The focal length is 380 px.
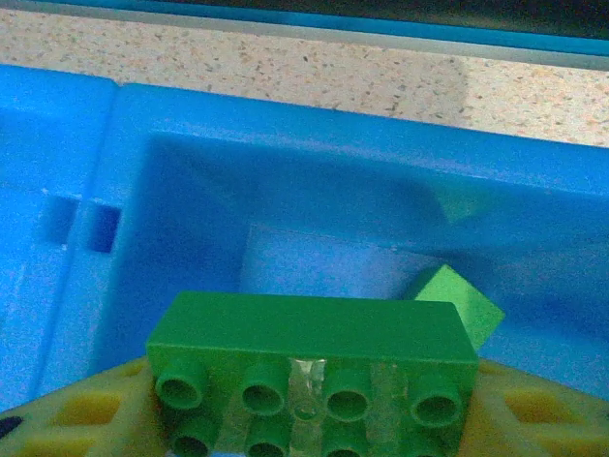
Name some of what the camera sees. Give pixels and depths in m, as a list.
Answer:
- blue tray (286, 124): 0.088 m
- green brick (314, 361): 0.069 m

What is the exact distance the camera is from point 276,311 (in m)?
0.08

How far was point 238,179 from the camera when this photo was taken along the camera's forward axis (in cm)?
11.8

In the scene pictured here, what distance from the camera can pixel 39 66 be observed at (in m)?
0.23

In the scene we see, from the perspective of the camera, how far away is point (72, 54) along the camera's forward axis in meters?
0.23

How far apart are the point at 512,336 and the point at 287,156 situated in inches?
4.89

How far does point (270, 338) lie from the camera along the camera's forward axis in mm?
72

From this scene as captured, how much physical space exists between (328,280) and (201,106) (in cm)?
11.8

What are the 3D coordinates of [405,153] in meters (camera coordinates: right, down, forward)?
(0.023, -0.017, 0.086)

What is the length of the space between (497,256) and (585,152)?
0.08m

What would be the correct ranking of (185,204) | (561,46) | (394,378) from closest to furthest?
(394,378), (185,204), (561,46)

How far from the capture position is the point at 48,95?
93mm

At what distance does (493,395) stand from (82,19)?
0.28 metres

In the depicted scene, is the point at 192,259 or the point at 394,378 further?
the point at 192,259

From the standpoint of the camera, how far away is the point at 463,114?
0.20m

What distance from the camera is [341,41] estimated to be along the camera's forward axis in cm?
22.1

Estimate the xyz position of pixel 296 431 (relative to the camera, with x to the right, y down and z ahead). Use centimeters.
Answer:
(-0.2, 4.1, 7.6)

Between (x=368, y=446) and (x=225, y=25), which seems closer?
(x=368, y=446)
